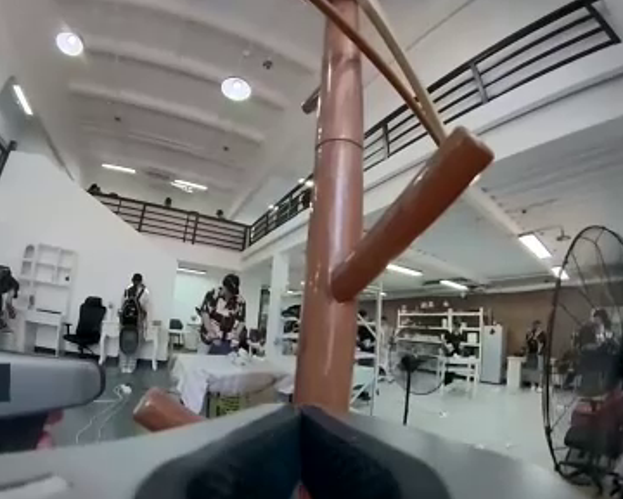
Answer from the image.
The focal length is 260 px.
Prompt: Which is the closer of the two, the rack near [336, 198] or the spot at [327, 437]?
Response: That's the spot at [327, 437].

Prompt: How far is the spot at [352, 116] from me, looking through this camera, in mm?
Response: It's 168 millimetres away.

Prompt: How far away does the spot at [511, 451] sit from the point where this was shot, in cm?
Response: The spot at [511, 451] sits about 195.0 centimetres away.

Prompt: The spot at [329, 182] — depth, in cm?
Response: Close to 15.4 centimetres.

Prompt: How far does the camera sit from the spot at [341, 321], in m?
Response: It's about 0.132 metres away.

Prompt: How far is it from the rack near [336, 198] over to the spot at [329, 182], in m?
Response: approx 0.011 metres

